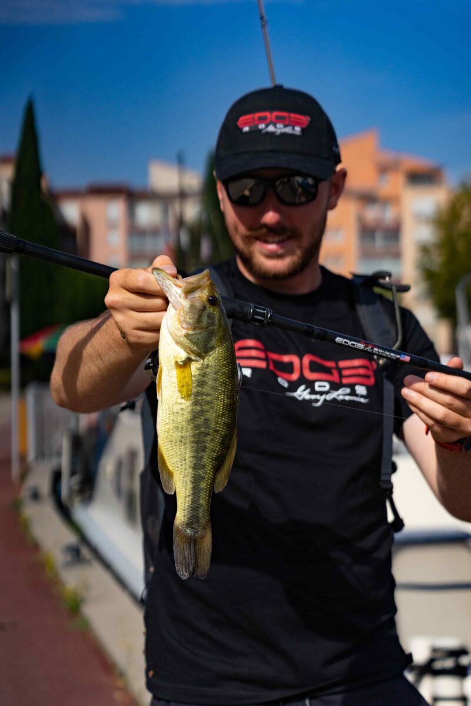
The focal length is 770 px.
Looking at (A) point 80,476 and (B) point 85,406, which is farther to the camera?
(A) point 80,476

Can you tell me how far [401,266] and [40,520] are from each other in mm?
66264

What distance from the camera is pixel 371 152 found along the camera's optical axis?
240ft

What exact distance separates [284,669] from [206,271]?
1.35m

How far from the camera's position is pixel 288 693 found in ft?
8.03

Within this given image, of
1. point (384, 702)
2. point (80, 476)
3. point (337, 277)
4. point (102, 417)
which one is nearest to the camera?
point (384, 702)

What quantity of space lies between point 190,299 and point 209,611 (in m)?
1.16

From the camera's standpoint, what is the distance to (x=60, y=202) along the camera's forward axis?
228 feet

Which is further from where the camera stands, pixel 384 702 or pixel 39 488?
pixel 39 488

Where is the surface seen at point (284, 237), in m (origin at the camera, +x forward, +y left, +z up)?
(2.89, -0.18, 0.43)

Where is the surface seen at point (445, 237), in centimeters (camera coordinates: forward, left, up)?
(4359, -1186, 653)

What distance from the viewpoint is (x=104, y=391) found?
2.46 m

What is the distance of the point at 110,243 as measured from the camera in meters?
73.0

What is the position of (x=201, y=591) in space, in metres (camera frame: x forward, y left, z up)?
(2.53, 0.11, -0.78)

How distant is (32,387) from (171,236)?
130 ft

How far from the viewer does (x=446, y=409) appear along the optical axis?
2.33m

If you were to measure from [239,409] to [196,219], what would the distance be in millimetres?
54683

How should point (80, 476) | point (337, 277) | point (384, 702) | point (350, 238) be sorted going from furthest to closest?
point (350, 238) > point (80, 476) > point (337, 277) > point (384, 702)

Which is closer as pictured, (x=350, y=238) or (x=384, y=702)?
(x=384, y=702)

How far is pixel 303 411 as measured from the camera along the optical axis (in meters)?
2.68

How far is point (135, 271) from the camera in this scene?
77.9 inches

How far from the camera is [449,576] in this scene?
4605mm

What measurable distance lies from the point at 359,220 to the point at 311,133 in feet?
229
